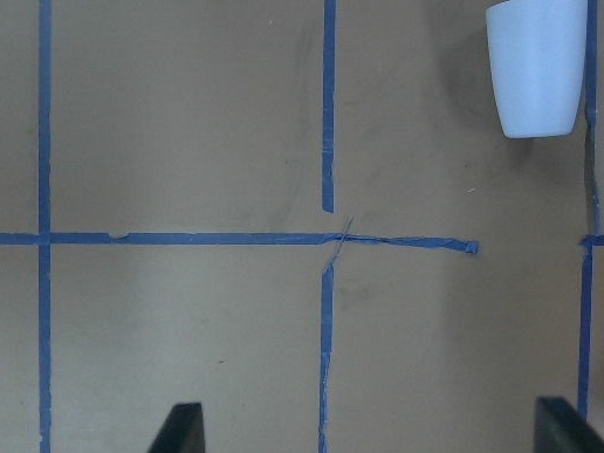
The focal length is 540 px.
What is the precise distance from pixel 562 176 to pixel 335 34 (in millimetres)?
240

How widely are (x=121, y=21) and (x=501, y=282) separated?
1.327 ft

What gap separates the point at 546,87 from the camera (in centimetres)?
41.9

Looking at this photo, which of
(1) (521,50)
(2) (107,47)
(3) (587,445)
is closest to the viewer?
(3) (587,445)

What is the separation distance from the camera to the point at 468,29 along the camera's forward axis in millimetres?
475

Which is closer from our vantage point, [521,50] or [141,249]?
[521,50]

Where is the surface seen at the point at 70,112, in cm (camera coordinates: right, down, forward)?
(-19.8, -9.7, 47.2)

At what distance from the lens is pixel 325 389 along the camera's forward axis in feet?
1.602

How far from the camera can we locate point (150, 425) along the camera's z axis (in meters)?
0.488

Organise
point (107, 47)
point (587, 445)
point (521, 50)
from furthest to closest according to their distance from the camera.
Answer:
point (107, 47) → point (521, 50) → point (587, 445)

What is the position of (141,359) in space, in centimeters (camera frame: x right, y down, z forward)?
(-14.1, 11.7, 48.4)

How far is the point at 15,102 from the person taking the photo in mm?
471

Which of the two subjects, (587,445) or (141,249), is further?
(141,249)

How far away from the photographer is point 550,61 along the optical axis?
1.359 feet

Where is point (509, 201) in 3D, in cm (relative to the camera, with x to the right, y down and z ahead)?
(18.7, -2.2, 48.2)

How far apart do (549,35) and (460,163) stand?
4.93 inches

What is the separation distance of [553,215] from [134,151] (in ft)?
1.234

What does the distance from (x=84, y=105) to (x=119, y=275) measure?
14.9cm

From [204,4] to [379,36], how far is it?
0.154 m

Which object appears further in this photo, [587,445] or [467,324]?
[467,324]

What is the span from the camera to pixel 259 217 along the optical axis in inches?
18.85

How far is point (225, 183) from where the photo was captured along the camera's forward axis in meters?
0.477

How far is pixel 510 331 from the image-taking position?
48.8 cm
